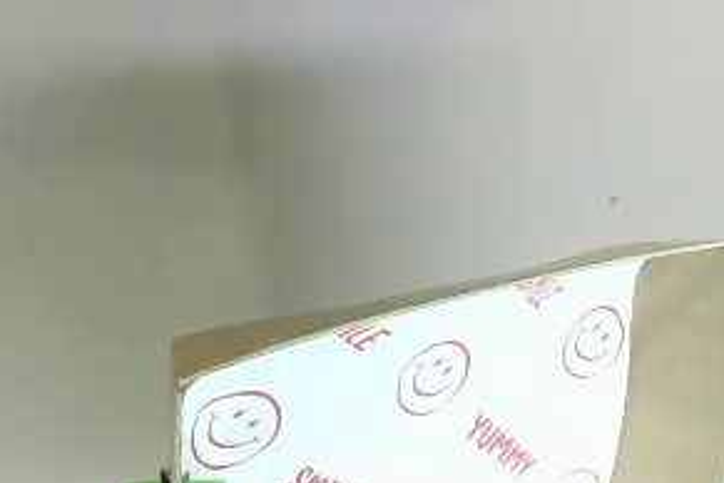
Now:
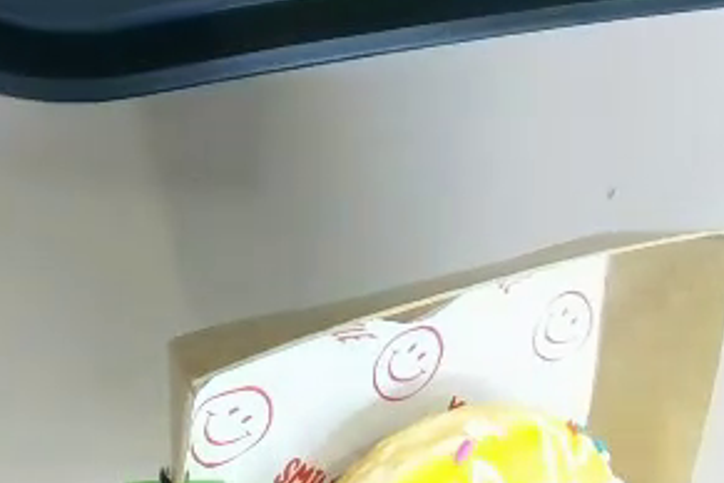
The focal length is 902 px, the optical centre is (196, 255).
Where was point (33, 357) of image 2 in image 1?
[37, 365]
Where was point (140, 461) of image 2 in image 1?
[144, 469]
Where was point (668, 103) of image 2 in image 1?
[671, 110]
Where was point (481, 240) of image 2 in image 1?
[484, 248]
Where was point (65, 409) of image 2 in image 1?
[70, 417]
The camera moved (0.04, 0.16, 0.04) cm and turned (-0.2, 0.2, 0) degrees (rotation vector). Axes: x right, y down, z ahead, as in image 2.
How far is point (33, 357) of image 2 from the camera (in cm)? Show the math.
Same point in image 1: (37, 365)
Lens distortion: small
Without the rotation = (37, 365) rotated by (0.2, -0.2, 0) degrees = (34, 362)
Disparity in y = 362 - 357 = 5 px, too small to triangulate
Estimated depth: about 32.7 cm
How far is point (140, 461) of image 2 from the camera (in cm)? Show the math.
Same point in image 1: (144, 469)
Lens distortion: small
Without the rotation = (144, 469) rotated by (0.2, -0.2, 0) degrees = (141, 466)
Disparity in y = 466 - 461 = 5 px, too small to triangulate
Estimated depth: about 34.6 cm
